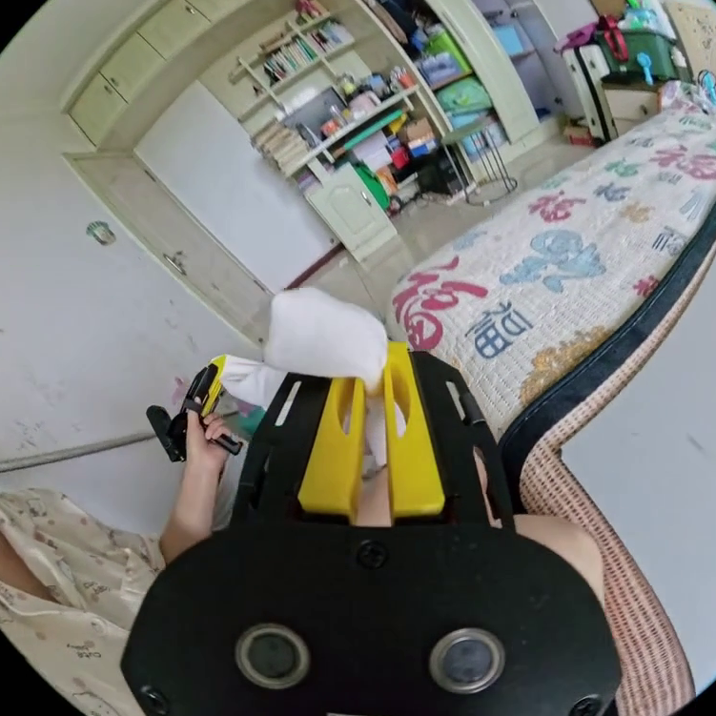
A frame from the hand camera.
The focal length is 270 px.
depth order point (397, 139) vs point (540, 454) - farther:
point (397, 139)
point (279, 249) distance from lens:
342 centimeters
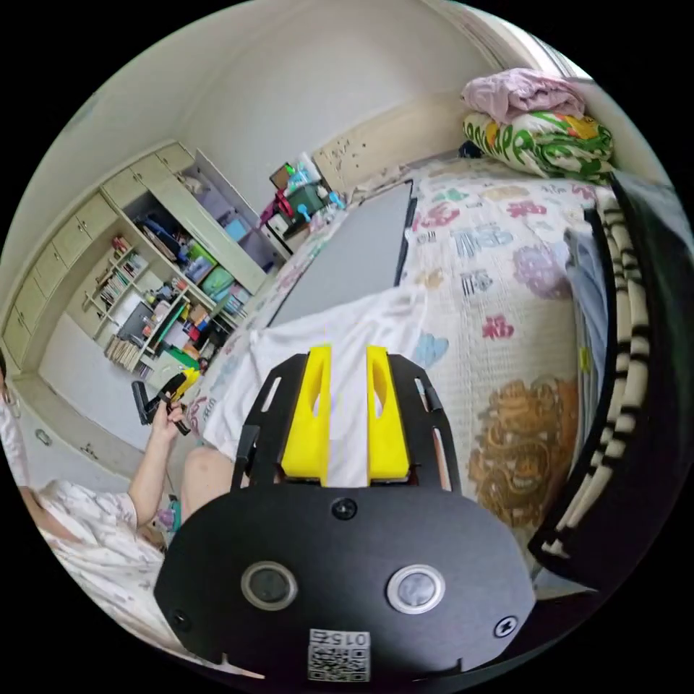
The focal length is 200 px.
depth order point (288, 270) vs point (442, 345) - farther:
point (288, 270)
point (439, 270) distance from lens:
62 centimeters
